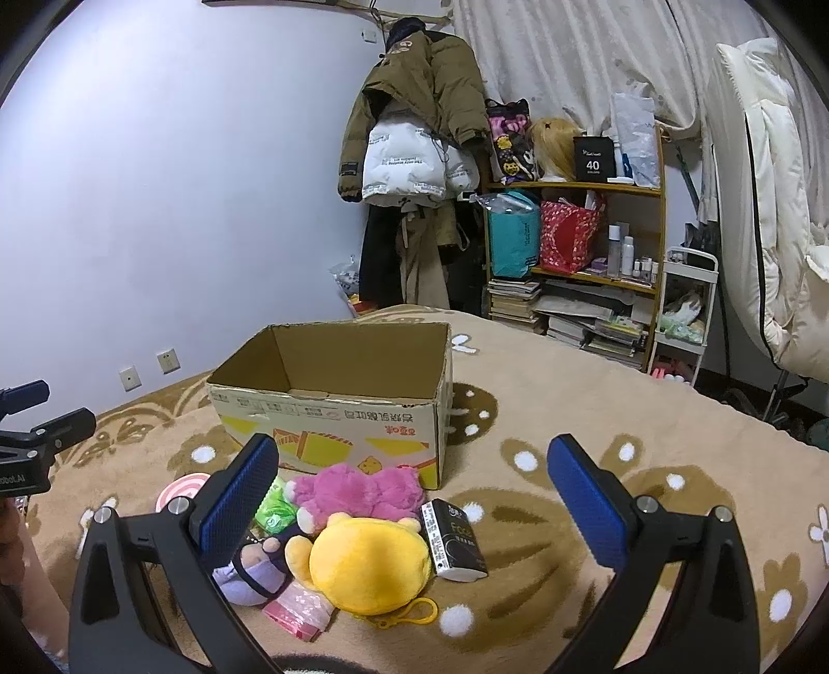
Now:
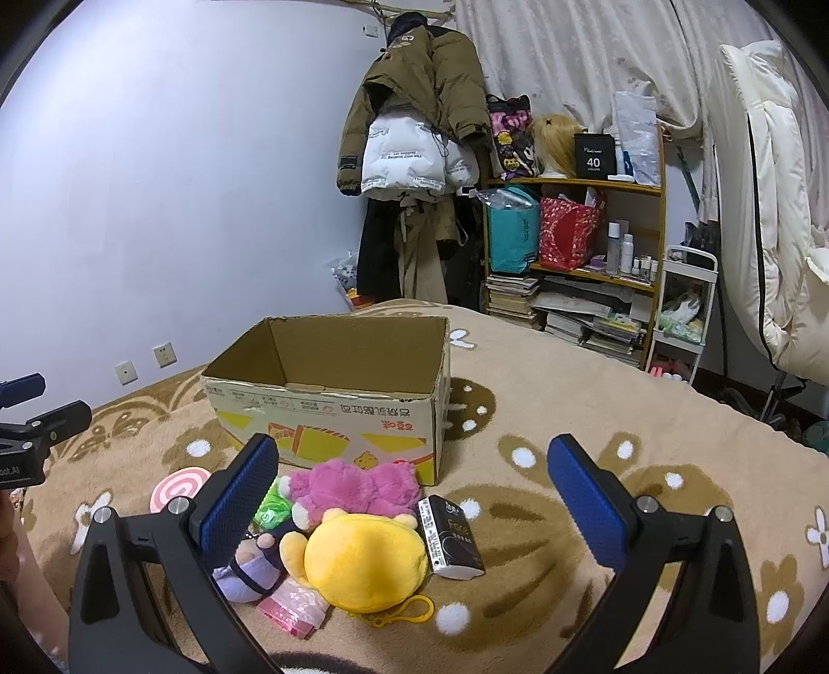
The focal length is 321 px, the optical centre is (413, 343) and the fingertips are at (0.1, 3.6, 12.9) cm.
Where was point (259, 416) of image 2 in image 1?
[264, 422]
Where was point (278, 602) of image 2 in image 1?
[283, 605]
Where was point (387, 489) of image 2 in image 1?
[391, 492]
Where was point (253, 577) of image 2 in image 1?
[259, 580]
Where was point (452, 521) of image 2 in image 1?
[455, 523]
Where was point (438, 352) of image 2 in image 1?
[439, 357]
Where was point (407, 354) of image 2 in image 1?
[409, 360]
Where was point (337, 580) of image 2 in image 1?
[342, 582]
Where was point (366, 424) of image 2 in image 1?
[369, 430]
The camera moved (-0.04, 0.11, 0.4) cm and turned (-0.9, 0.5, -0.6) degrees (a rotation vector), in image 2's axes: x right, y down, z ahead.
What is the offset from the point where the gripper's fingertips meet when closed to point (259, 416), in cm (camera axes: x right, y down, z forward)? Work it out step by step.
Match in image 1: (264, 422)
Lens distortion: too large to triangulate
Depth by eye ≈ 28.0 cm
Right of the camera ≈ -15.0 cm
Down from the camera ≈ 7.1 cm
Offset = (right, down, depth) − fingertips = (-15.0, 7.1, 28.0) − (0.1, 3.6, 12.9) = (-15.1, 3.5, 15.1) cm
Between the fingers? no
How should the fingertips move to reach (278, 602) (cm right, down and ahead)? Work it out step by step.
Match in image 1: (283, 605)
Lens distortion: too large to triangulate
Depth by eye ≈ 16.5 cm
Right of the camera ≈ -10.1 cm
Down from the camera ≈ 19.4 cm
Offset = (right, down, depth) − fingertips = (-10.1, 19.4, 16.5) − (0.1, 3.6, 12.9) = (-10.2, 15.8, 3.6) cm
Between the fingers? no
